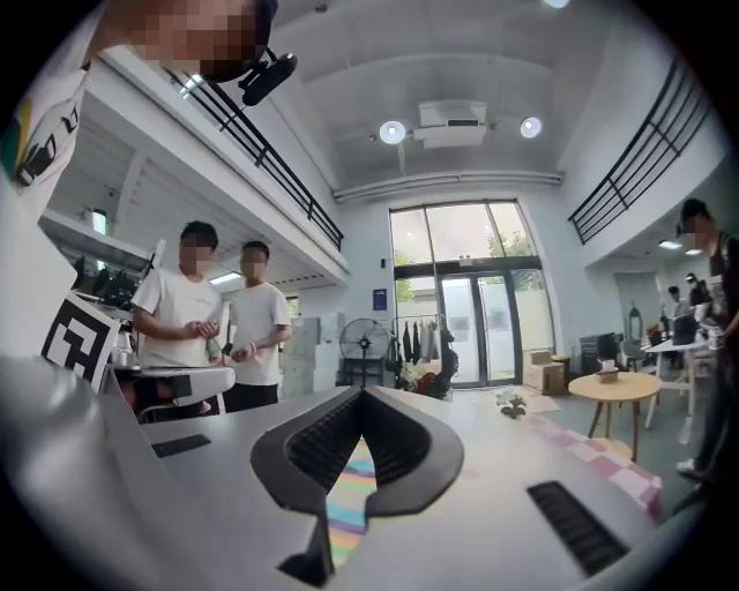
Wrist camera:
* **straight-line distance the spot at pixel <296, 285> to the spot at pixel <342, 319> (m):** 1.60
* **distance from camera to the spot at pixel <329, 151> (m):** 3.38
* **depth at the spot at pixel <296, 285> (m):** 4.25
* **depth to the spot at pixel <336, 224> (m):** 4.20
